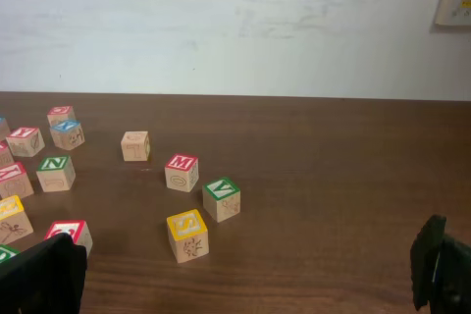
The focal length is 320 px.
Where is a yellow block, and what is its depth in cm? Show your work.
Position in the image: (185, 224)
Endpoints: (170, 229), (202, 220)
Size in pixels = √((202 - 170)² + (229 - 220)²) = 33 px
True size ≈ 3.0 cm
Depth = focal length · true size / size in pixels = 320 · 3.0 / 33 = 29.1 cm
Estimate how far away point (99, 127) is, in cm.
51.2
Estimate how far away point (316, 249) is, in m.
0.30
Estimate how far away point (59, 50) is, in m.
0.59
